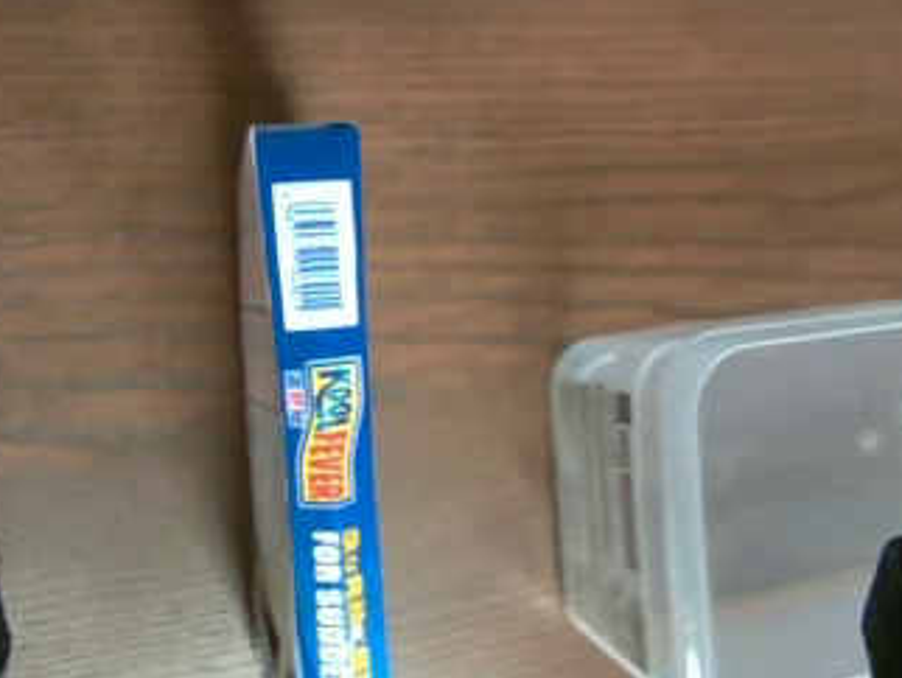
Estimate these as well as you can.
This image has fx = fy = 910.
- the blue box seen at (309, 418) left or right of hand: left
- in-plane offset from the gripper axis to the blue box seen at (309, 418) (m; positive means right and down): [-0.023, 0.052]
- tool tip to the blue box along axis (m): 0.103
